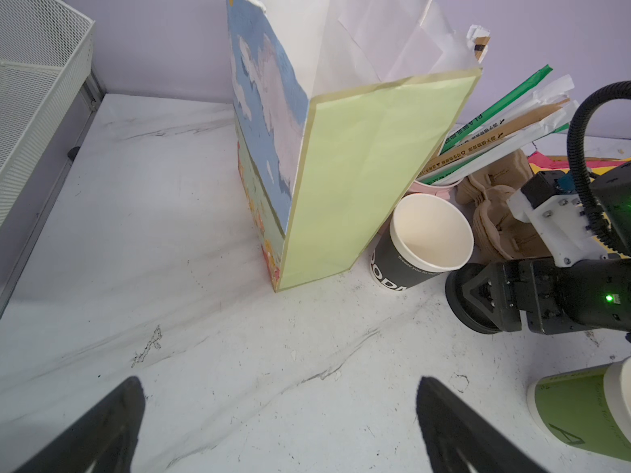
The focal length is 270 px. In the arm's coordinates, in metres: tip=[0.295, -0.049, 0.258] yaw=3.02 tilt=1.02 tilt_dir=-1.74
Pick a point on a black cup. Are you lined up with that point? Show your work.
Black cup: pixel (394, 269)
Going straight down, the gripper lands at: (264, 411)
Gap right in the image ≈ 0.149 m
Gap up in the image ≈ 0.133 m
Image right, in the arm's axes = (cos(yaw), sin(yaw)) = (cos(3.02), sin(3.02)) = (-0.993, 0.121)
Image up, in the arm's axes = (-sin(yaw), cos(yaw)) = (-0.121, -0.993)
Move = gap right × image right + gap up × image up = 0.149 × (-0.993, 0.121) + 0.133 × (-0.121, -0.993) = (-0.164, -0.114) m
Target = tip + move = (0.295, -0.049) + (-0.164, -0.114) = (0.131, -0.163) m
Distance to move = √((-0.164)² + (-0.114)²) = 0.200 m
Lined up (within 0.02 m)? 0.200 ≥ 0.02, so no
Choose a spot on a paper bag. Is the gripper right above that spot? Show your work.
Paper bag: pixel (364, 176)
Going straight down, the gripper lands at: (264, 411)
Gap right in the image ≈ 0.063 m
Gap up in the image ≈ 0.132 m
Image right, in the arm's axes = (cos(yaw), sin(yaw)) = (cos(3.02), sin(3.02)) = (-0.993, 0.121)
Image up, in the arm's axes = (-sin(yaw), cos(yaw)) = (-0.121, -0.993)
Move = gap right × image right + gap up × image up = 0.063 × (-0.993, 0.121) + 0.132 × (-0.121, -0.993) = (-0.079, -0.123) m
Target = tip + move = (0.295, -0.049) + (-0.079, -0.123) = (0.216, -0.172) m
Distance to move = √((-0.079)² + (-0.123)²) = 0.146 m
Lined up (within 0.02 m)? 0.146 ≥ 0.02, so no
